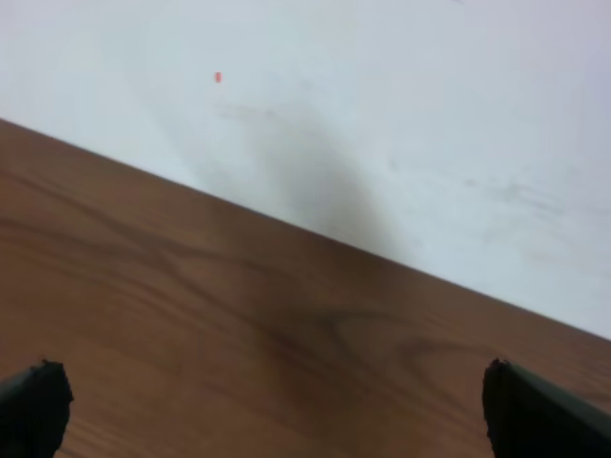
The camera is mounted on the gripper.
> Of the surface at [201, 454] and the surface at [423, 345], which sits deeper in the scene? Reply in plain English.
From the camera's viewpoint, the farther of the surface at [201, 454] and the surface at [423, 345] is the surface at [423, 345].
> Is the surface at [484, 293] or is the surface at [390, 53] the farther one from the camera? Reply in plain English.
Comparing the surface at [484, 293] with the surface at [390, 53], the object at greater depth is the surface at [484, 293].
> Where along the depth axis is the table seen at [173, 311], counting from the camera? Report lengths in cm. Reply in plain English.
In this image, the depth of the table seen at [173, 311] is roughly 43.3 cm.
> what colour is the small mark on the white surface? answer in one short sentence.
the small mark is red.
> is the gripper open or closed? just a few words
it's open
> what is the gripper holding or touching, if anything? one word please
nothing
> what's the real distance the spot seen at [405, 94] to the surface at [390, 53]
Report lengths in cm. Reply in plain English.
The estimated distance from the surface at [390, 53] to the spot seen at [405, 94] is 3.5 cm.
